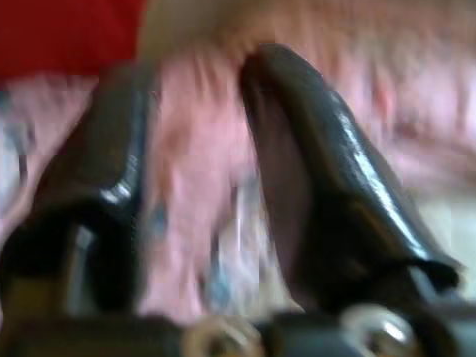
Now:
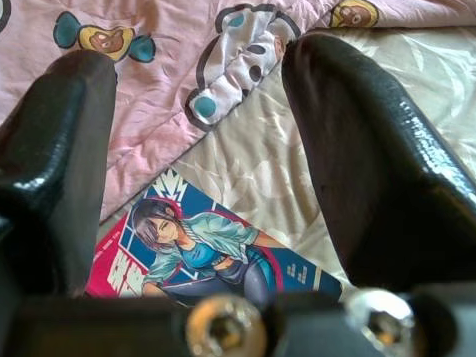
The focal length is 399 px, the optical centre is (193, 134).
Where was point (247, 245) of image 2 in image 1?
out of view
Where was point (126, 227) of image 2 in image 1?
out of view
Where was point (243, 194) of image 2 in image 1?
out of view
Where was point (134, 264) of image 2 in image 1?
out of view
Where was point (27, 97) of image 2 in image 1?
on the gripper
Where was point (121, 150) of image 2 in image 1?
hidden
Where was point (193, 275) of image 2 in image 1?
out of view
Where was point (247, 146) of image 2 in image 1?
hidden
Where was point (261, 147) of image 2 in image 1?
hidden
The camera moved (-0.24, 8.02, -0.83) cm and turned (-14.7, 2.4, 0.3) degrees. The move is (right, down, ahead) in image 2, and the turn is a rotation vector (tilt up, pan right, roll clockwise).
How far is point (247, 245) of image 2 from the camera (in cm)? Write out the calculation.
In image 1: out of view, so can't triangulate
Estimated depth ≈ 38.0 cm
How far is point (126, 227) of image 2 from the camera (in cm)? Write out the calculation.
In image 1: out of view, so can't triangulate
Estimated depth ≈ 39.2 cm
